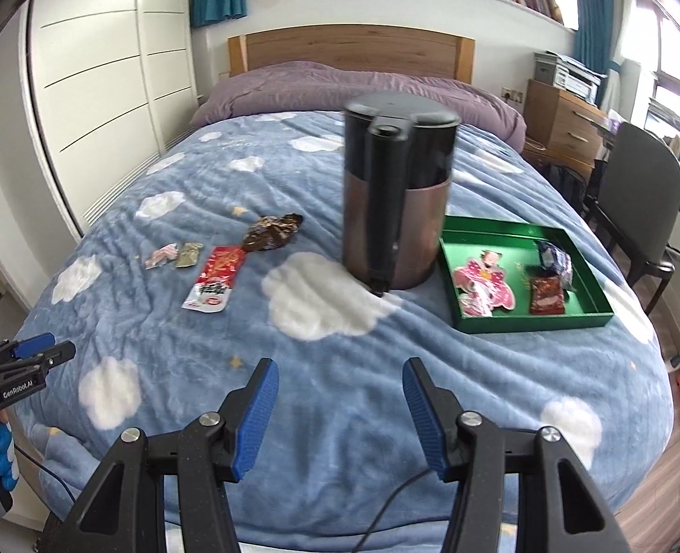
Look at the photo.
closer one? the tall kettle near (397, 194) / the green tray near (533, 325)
the tall kettle
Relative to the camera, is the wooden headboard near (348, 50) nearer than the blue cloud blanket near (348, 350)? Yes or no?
no
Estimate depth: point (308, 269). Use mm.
397mm
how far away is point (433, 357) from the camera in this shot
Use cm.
30.1cm
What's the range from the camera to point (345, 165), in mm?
313mm
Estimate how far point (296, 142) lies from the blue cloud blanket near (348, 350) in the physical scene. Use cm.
69.9cm
